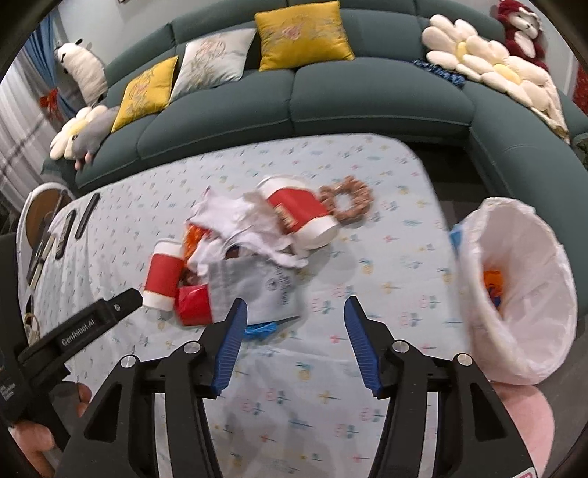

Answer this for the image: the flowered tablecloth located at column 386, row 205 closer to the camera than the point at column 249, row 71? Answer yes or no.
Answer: yes
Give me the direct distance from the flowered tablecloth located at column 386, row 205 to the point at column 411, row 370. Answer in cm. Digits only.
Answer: 25.8
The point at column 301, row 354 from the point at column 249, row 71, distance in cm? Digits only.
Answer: 114.9
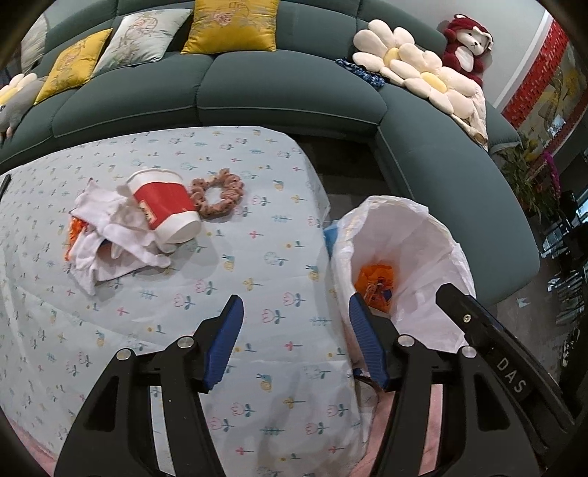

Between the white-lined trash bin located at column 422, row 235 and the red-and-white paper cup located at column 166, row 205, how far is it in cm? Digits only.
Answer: 38.8
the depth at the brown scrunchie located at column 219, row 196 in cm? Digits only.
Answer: 28.9
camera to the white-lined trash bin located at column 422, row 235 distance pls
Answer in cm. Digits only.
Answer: 35.3
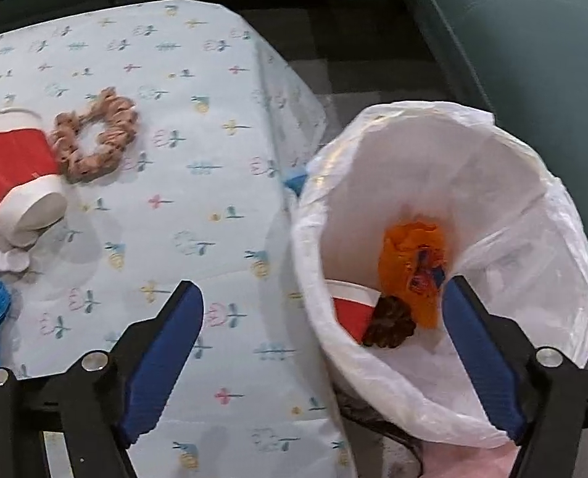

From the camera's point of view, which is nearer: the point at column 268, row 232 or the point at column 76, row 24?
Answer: point at column 268, row 232
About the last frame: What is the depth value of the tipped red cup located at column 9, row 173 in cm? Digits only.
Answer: 18.9
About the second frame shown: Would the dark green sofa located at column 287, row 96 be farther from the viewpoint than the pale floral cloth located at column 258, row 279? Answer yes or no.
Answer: yes
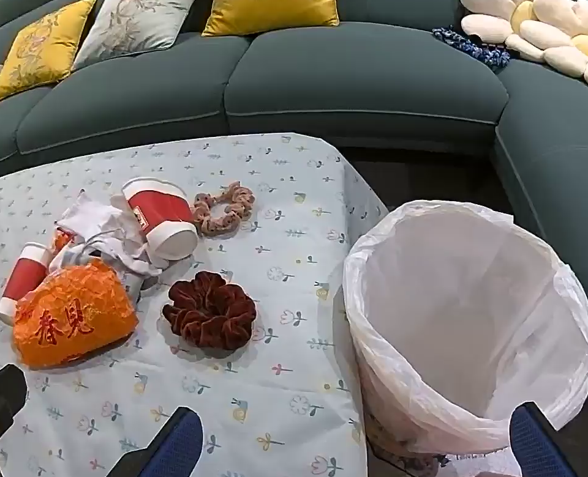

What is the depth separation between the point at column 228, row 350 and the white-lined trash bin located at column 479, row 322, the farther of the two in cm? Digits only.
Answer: 12.7
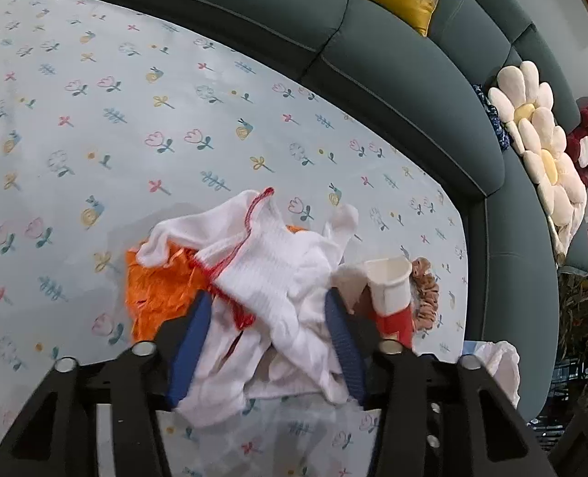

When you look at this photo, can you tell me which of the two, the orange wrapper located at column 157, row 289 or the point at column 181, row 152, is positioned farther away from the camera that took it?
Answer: point at column 181, row 152
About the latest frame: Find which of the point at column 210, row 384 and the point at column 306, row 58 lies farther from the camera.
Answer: point at column 306, row 58
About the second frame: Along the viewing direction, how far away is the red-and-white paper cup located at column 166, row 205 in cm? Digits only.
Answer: 20.3
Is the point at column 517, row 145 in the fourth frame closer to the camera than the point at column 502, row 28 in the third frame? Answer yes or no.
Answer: no
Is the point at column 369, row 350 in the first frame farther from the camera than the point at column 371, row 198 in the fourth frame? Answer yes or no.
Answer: no
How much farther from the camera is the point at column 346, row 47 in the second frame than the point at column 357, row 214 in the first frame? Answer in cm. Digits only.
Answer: 59.5
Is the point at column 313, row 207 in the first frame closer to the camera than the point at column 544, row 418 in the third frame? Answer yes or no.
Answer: no
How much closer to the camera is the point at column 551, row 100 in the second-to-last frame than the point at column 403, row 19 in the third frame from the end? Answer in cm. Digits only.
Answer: 21.8
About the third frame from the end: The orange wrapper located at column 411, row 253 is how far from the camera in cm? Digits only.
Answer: 42.2
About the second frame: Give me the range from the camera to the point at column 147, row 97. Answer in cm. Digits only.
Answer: 53.1
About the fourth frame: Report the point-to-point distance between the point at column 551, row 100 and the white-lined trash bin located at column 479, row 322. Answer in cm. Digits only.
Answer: 69.1
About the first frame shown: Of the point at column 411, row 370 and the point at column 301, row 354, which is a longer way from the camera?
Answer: point at column 301, row 354
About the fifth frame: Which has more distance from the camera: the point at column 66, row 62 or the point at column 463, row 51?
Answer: point at column 463, row 51
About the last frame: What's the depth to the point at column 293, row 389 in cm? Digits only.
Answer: 17.8
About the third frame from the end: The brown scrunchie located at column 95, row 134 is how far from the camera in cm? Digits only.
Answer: 26.4
